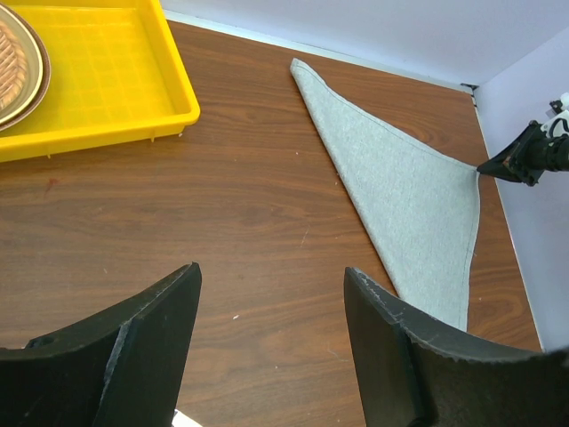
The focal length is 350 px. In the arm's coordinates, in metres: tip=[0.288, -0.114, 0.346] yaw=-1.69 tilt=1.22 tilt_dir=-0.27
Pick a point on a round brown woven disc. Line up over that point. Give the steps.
Round brown woven disc: at (19, 76)
Spot straight below the gripper: (176, 317)
Error right in the picture ≈ -0.211 m
Error up in the picture ≈ 0.260 m
Picture right, in the arm's axes = (cos(yaw), sin(yaw)) = (cos(-1.69), sin(-1.69)) = (-0.119, -0.993)
Picture up, in the arm's axes = (-sin(yaw), cos(yaw)) = (0.993, -0.119)
Move = error right · picture right + error up · picture up = -0.211 · (-0.119, -0.993) + 0.260 · (0.993, -0.119) = (0.283, 0.179) m
Goal = tip + move = (0.288, -0.114) + (0.283, 0.179) = (0.571, 0.065) m
Length of the move = √(0.283² + 0.179²) = 0.335 m
Lined up before moving (within 0.02 m)? 0.335 ≥ 0.02, so no
